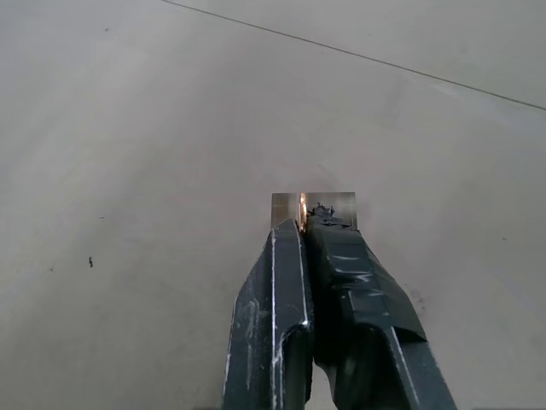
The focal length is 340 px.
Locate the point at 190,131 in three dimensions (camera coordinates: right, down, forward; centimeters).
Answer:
(-3.4, -3.2, 15.0)

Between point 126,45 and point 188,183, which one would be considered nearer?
point 188,183

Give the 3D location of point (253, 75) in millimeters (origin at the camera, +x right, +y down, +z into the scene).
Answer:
(-6, -61, 162)

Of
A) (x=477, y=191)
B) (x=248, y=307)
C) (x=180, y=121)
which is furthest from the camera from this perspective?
(x=180, y=121)

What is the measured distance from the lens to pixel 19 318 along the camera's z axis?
12.2cm

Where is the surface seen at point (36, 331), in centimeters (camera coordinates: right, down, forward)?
(-8.2, 4.6, 11.9)

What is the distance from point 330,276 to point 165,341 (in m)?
0.074

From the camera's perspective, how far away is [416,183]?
127mm

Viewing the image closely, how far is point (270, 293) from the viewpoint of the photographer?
0.063 meters

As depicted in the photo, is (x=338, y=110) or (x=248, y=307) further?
(x=338, y=110)

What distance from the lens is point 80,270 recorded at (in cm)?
12.8

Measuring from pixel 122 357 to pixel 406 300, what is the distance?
0.096m

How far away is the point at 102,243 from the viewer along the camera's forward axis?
0.132 metres

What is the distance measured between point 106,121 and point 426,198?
144 millimetres

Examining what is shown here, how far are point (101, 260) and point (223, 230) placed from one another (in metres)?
0.049

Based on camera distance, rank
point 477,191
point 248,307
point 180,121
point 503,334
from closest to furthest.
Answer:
1. point 248,307
2. point 503,334
3. point 477,191
4. point 180,121

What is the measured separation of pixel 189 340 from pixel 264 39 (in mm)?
145

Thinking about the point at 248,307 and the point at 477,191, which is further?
the point at 477,191

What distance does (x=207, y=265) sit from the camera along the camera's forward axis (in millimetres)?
123

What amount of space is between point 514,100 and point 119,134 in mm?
175

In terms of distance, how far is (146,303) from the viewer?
0.120 metres

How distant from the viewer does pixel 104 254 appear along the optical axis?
130 mm

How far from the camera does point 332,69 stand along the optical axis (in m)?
0.159
